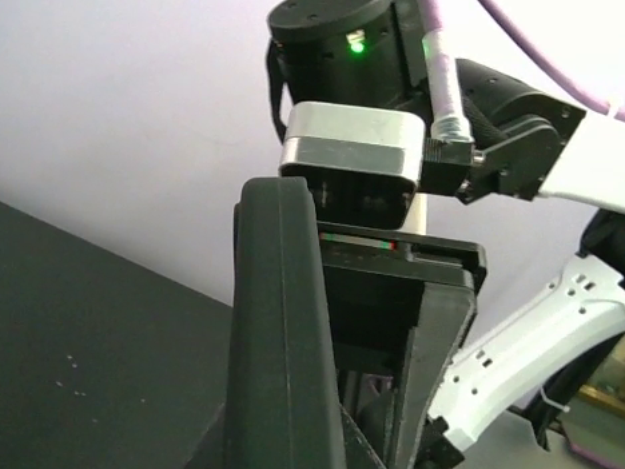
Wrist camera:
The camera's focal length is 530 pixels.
Say the depth of the spot at (152, 372). A rough figure will do.
Answer:
approximately 58 centimetres
Roughly how far is the spot at (594, 413) from the spot at (152, 372) in the actual scene? A rough figure will do.
Answer:
approximately 268 centimetres
From the camera's point of view, which is nearer: the spot at (534, 357) or the spot at (120, 179)?
Answer:
the spot at (534, 357)
Distance from camera: which is greater, the spot at (594, 413) or the spot at (184, 436)?
Answer:
the spot at (594, 413)
Checking: how far is the spot at (323, 165) from my camera right now? A rough figure will do.
Answer:
approximately 17 centimetres
